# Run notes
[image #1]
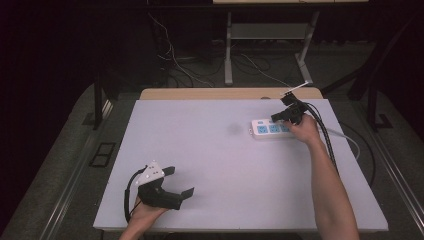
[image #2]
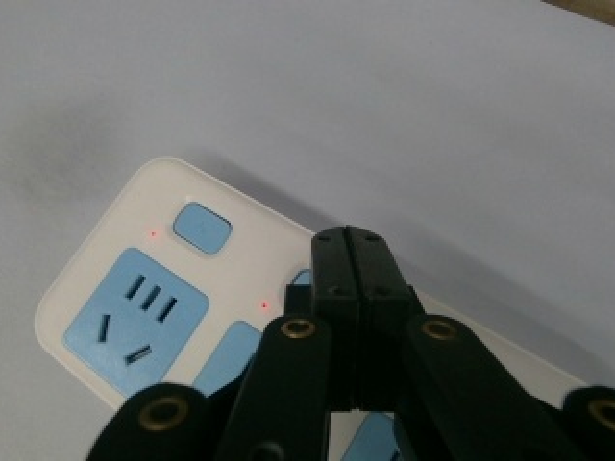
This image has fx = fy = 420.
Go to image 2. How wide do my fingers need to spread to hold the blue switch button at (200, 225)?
I'd estimate 1.1 cm.
